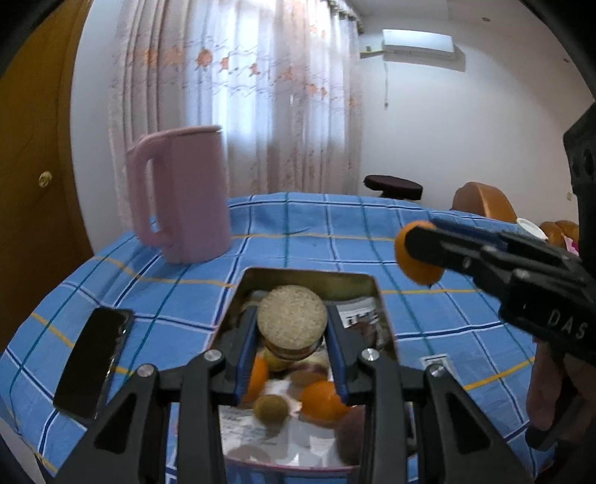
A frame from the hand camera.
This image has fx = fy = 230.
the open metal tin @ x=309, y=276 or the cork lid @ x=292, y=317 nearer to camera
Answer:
cork lid
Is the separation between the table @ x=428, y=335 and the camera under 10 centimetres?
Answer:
No.
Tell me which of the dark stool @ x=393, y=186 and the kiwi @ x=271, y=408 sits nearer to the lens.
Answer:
kiwi
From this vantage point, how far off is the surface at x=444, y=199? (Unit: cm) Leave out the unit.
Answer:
209.0
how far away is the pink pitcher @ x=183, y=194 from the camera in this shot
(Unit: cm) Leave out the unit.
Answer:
30.0
